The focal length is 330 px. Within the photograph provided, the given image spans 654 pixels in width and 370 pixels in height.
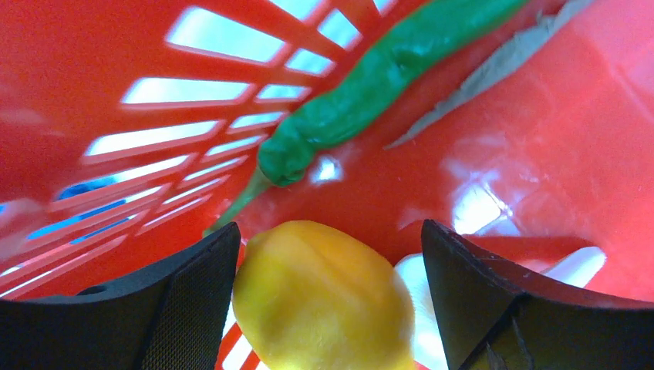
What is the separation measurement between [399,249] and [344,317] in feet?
0.19

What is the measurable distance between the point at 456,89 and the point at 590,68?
0.05 m

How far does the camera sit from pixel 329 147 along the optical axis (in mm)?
157

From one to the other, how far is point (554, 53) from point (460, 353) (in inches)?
4.72

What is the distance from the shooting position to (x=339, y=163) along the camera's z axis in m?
0.16

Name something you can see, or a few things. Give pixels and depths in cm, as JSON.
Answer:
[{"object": "green chili pepper", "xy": [370, 85], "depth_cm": 14.0}, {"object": "yellow lemon", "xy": [324, 297], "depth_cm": 12.6}]

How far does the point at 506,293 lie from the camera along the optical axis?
0.247 feet

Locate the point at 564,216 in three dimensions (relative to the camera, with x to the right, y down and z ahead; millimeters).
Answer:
(106, 14, 151)

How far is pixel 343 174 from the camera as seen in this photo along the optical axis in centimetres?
16.2

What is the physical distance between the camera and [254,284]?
13.2cm

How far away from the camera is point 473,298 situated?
0.09 meters

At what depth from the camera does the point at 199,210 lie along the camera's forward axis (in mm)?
174

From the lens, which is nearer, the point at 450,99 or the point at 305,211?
the point at 450,99

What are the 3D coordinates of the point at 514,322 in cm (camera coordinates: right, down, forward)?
(4.0, 3.0, 7.2)

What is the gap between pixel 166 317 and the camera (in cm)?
8.1

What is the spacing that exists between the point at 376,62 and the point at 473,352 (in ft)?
0.36

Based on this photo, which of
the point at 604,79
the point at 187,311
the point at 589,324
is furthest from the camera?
the point at 604,79

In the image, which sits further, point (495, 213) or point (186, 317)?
point (495, 213)
